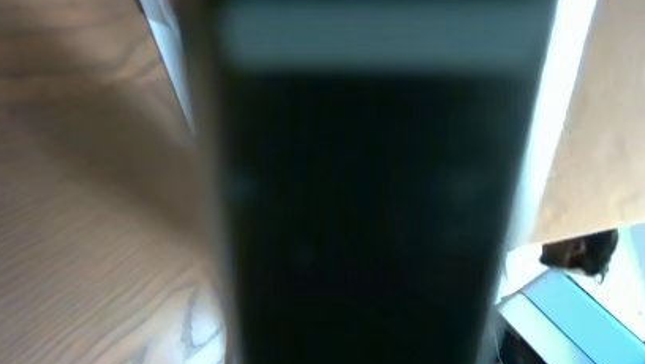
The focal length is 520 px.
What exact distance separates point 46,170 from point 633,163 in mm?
862

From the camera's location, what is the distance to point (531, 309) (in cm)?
13.8

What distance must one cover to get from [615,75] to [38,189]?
2.710 feet

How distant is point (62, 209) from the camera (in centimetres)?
34.2

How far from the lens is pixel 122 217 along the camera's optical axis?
0.397 m

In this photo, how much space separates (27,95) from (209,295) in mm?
232

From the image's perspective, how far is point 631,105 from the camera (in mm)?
808

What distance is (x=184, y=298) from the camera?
1.455ft

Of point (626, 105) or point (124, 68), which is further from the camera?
point (626, 105)

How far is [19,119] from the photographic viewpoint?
326 millimetres

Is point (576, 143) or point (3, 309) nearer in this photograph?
point (3, 309)

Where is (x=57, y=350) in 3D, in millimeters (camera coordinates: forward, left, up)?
(313, 156, -99)

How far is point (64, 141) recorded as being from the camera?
1.173 feet

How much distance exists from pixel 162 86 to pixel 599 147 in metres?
0.714

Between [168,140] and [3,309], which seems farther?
[168,140]

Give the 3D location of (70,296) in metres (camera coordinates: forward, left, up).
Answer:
(0.331, 0.158, -0.072)

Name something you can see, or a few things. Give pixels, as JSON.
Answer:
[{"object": "phone", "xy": [361, 195]}]

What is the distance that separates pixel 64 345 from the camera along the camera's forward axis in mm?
319
